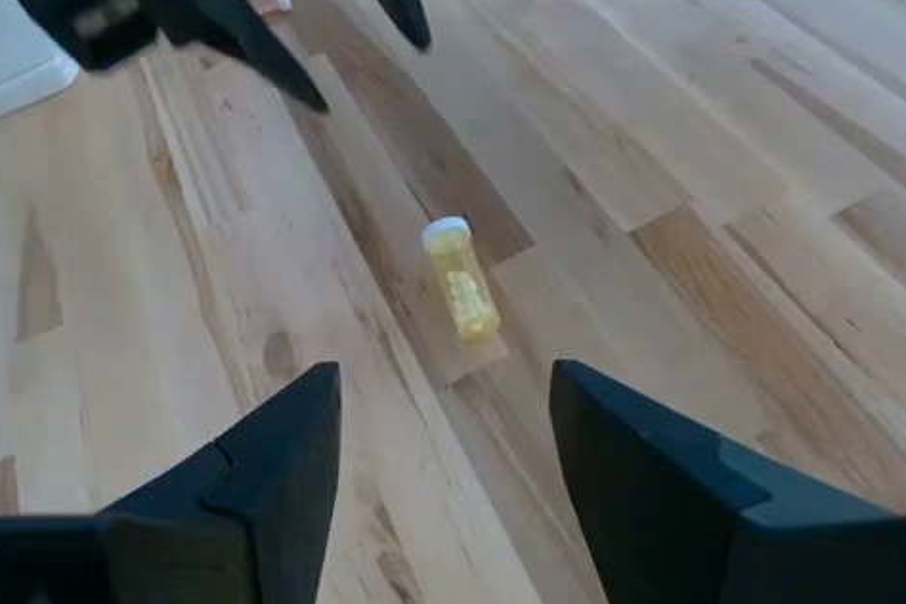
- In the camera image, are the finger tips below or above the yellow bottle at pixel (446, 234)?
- Below
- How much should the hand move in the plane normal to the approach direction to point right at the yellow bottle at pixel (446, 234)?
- Right: 1.6 cm and down: 3.9 cm
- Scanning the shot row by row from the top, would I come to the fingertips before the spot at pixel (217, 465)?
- Yes
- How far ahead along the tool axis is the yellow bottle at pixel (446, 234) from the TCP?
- Around 22.5 cm
